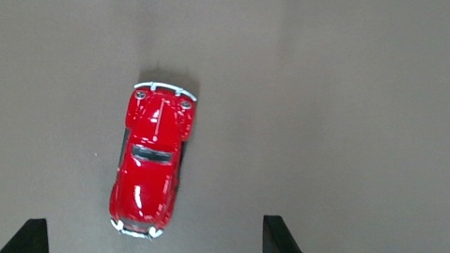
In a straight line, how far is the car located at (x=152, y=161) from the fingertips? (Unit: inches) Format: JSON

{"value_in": 2.9}

